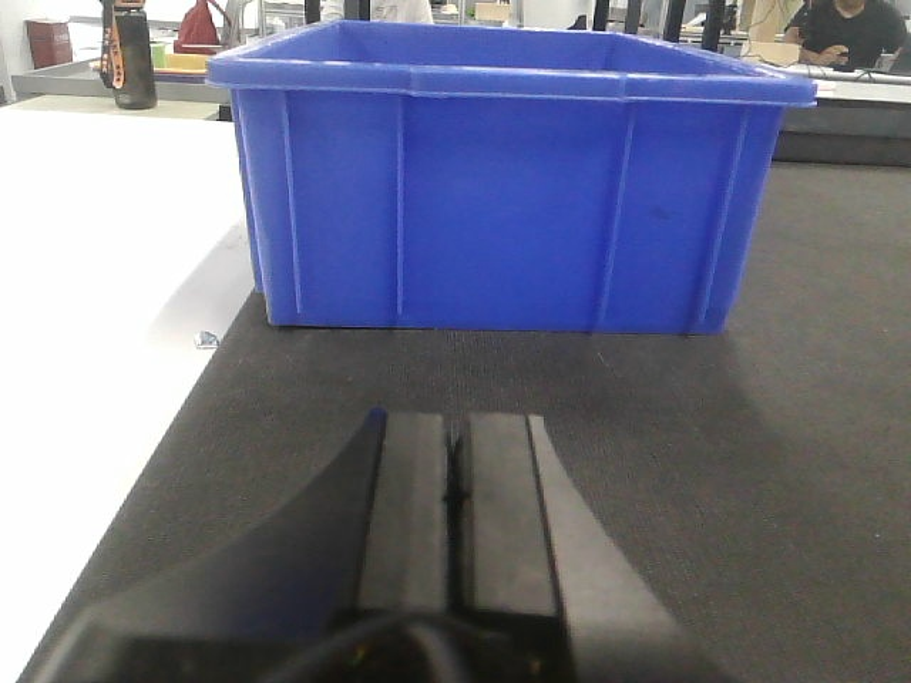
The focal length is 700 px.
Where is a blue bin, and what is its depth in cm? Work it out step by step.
Location: (447, 177)
Opposite edges: (241, 172), (764, 182)
Span in pixels = √((764 − 241)² + (182 − 172)²) = 523 px
Real span ≈ 32.4 cm
Depth = focal length × real span / span in pixels = 700 × 32.4 / 523 = 43.4 cm
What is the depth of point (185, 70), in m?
1.635
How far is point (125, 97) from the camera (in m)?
1.371
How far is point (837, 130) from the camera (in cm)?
100.2
